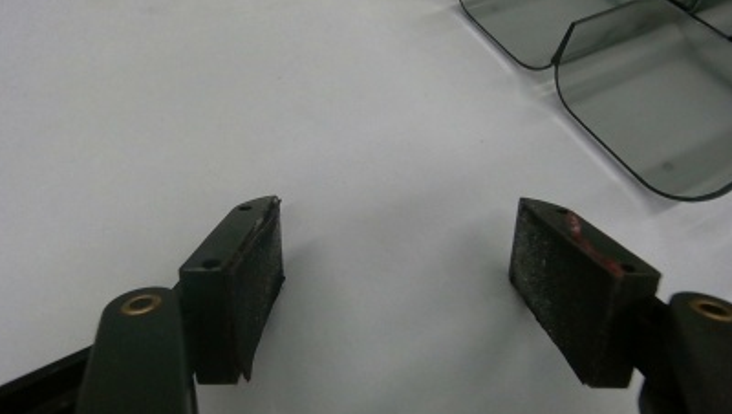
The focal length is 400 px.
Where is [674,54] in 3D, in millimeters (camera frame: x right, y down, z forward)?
(115, -57, 149)

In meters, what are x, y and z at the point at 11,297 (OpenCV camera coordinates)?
(-0.094, 0.024, 0.103)

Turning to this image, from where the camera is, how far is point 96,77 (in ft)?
0.474

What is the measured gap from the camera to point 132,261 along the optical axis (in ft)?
0.357

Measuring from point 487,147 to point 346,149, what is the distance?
0.150ft

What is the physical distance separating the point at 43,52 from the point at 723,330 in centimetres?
21.4

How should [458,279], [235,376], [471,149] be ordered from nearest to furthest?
[235,376] → [458,279] → [471,149]

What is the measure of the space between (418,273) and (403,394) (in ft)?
0.100

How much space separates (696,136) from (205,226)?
0.518 ft

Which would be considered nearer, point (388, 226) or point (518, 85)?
point (388, 226)

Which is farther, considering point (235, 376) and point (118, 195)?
point (118, 195)

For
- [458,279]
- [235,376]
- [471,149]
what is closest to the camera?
[235,376]

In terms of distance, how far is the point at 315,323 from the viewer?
0.101 meters

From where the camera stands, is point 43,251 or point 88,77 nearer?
point 43,251

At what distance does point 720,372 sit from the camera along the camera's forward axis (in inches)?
1.95

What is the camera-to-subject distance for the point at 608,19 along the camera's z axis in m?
0.128

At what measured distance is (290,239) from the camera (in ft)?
0.370

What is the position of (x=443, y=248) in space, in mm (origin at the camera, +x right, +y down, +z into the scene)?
(22, 12, 112)

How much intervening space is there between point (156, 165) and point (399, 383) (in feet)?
0.321

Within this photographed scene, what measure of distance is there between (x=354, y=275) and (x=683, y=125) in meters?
0.121

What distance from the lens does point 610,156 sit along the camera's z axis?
12.8 centimetres

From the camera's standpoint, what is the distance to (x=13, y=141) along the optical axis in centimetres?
12.9

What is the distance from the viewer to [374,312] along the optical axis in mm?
103
